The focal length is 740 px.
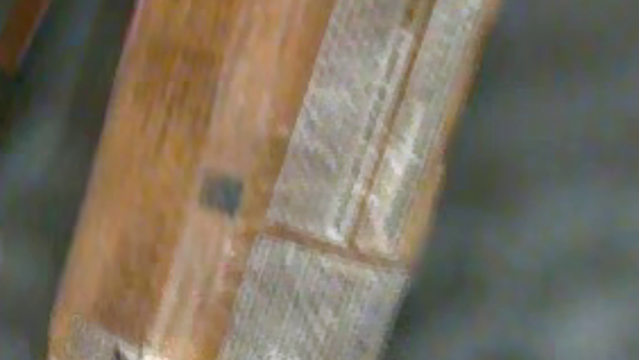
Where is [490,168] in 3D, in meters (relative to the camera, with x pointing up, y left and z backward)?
(0.003, -0.042, -0.186)

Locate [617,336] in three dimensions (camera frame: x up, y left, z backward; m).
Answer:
(-0.038, -0.071, -0.180)

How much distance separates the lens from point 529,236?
184mm

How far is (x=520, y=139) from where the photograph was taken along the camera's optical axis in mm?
183

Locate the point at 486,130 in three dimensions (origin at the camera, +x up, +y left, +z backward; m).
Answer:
(0.012, -0.041, -0.186)

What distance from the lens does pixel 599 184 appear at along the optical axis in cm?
17.8

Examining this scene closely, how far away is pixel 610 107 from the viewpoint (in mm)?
176

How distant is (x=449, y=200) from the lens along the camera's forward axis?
0.189 m

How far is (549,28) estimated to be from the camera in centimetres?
17.8

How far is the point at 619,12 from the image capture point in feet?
0.567

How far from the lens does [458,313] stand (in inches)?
7.51

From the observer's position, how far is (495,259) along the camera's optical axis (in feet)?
0.614
